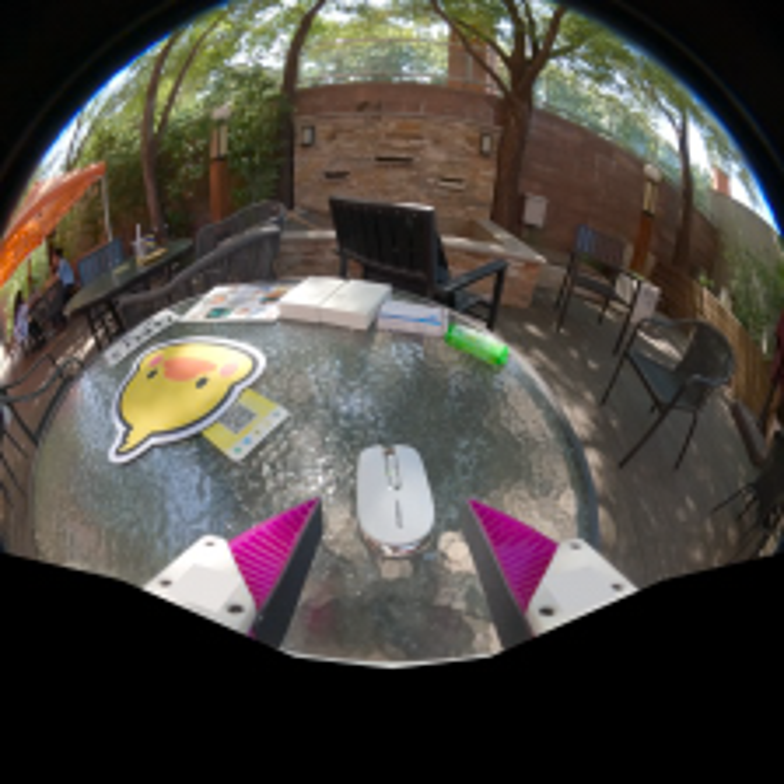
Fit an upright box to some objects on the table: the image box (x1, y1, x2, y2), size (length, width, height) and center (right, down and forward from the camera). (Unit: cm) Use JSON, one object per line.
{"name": "white computer mouse", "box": [357, 444, 434, 556], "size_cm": [9.7, 5.5, 2.0], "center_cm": [0.2, 8.4, 23.3]}

